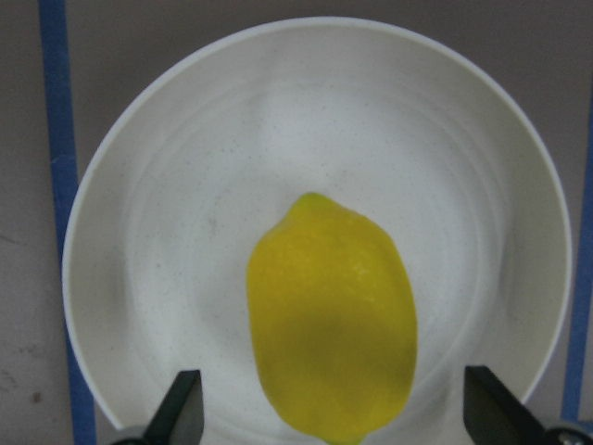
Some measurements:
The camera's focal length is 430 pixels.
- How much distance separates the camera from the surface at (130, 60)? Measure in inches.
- around 6.7 in
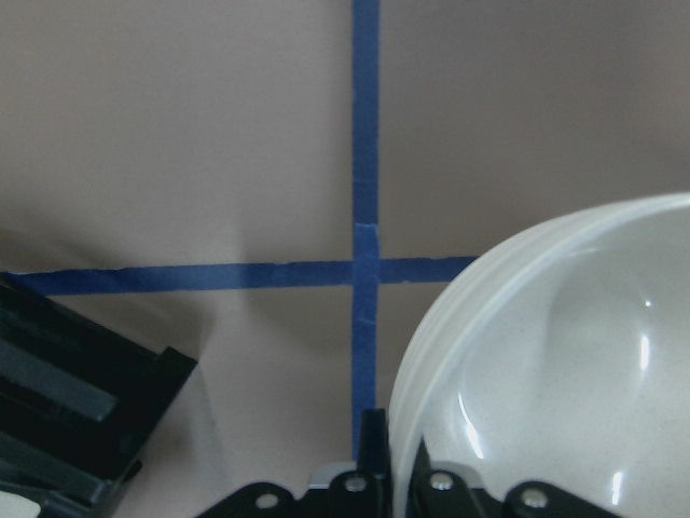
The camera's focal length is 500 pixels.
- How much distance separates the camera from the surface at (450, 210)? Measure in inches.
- around 7.6 in
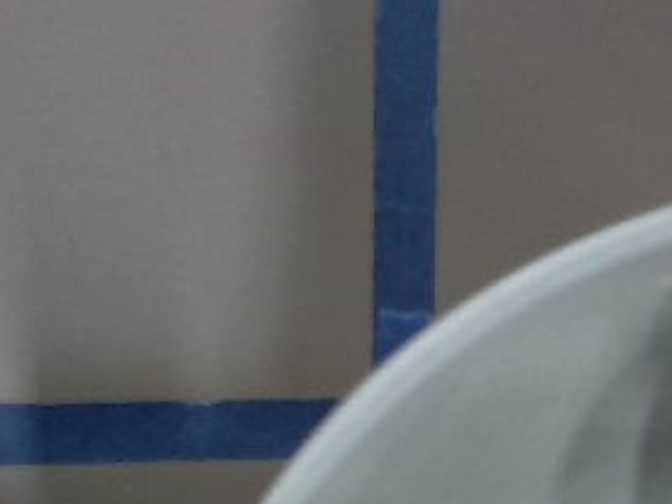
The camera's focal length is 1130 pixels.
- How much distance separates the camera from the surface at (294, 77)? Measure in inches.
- around 7.0 in
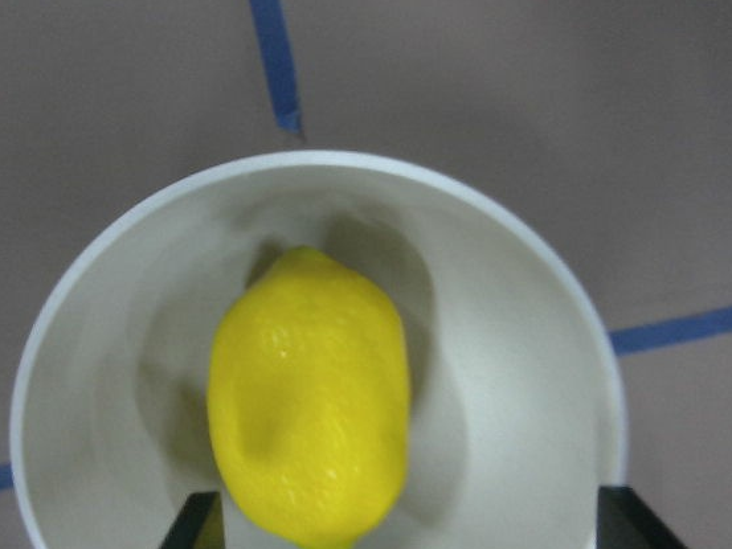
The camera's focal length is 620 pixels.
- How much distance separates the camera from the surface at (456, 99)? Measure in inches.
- around 8.0 in
